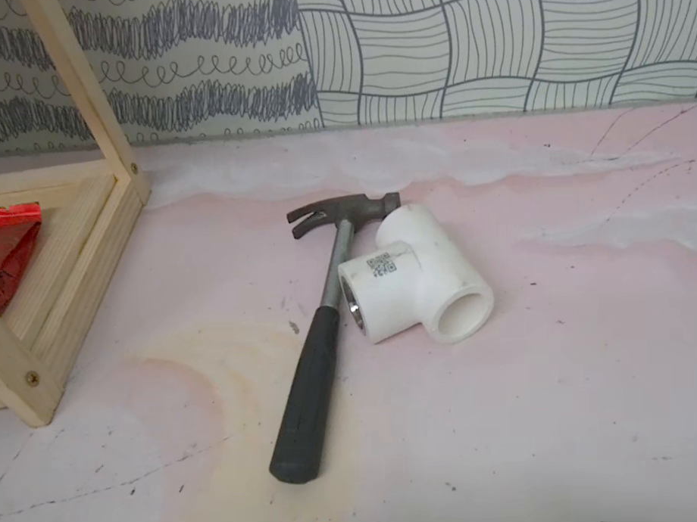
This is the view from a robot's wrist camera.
Tell which is farther away: the point at [158, 479] or the point at [107, 393]. Reply in plain English.
Ranking the point at [158, 479] and the point at [107, 393] by depth, the farther comes out as the point at [107, 393].
Depth estimate for the point at [16, 211], please. Reply in plain English.
The range from the camera to the point at [16, 211] is 326 millimetres.
distance from camera to the point at [673, 27]? Reply in plain English.
In camera coordinates, the point at [673, 27] has a depth of 365 millimetres.
closest to cam between the point at [248, 229] and the point at [264, 121]? Reply in plain English.
Looking at the point at [248, 229] and the point at [264, 121], what sits nearer the lens is the point at [248, 229].
